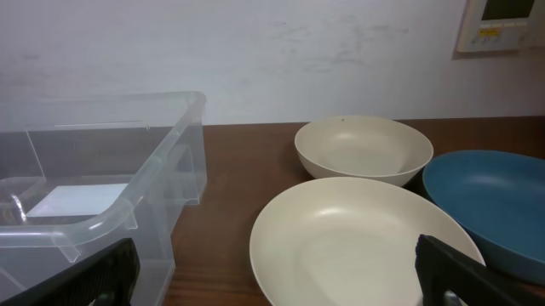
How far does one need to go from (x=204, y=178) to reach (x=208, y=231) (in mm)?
101

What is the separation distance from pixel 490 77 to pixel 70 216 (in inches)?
30.24

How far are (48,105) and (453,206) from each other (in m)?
0.579

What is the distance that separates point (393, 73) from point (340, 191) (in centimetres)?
34.0

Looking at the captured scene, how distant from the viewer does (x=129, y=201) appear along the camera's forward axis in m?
0.185

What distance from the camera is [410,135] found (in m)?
0.445

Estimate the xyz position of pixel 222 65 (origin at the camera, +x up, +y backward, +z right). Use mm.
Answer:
(178, -570, -98)

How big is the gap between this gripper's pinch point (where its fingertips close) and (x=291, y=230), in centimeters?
23.0

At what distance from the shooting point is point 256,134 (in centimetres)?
57.5

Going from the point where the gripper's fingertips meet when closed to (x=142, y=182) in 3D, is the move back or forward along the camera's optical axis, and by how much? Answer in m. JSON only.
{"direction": "forward", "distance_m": 0.112}

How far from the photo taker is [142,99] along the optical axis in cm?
39.0

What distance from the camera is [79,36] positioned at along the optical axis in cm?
55.6

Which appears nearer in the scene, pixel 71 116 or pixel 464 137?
pixel 71 116

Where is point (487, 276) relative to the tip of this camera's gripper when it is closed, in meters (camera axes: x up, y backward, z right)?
(0.005, 0.030, 0.052)

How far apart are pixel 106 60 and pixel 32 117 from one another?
216mm

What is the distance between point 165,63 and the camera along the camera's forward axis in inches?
22.55

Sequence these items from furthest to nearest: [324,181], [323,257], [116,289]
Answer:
[324,181] → [323,257] → [116,289]

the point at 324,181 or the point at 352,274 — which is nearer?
the point at 352,274

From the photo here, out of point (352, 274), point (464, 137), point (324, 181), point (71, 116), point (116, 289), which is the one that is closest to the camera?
point (116, 289)

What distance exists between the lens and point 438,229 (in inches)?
10.77

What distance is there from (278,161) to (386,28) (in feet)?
1.063

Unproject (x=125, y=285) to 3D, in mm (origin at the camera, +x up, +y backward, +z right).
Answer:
(-44, -90, -47)

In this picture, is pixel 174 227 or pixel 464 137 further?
pixel 464 137

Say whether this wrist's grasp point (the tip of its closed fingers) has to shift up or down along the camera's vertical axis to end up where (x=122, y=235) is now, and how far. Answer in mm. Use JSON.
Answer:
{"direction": "down", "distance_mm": 24}

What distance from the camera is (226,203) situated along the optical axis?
386 mm

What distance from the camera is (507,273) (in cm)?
25.0

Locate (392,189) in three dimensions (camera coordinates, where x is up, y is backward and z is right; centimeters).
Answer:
(-4.4, -31.8, 14.1)
